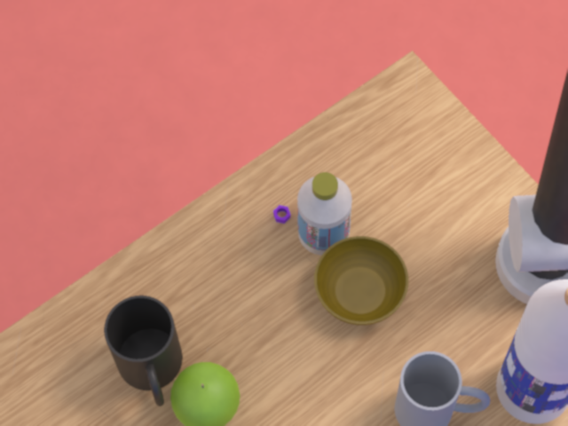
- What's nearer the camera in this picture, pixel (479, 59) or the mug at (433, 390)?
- The mug at (433, 390)
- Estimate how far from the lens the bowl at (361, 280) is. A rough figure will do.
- 1.6 metres
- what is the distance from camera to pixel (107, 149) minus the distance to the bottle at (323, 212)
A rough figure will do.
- 1.0 metres
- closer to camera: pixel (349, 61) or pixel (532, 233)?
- Pixel (532, 233)
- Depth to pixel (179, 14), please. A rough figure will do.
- 2.7 metres
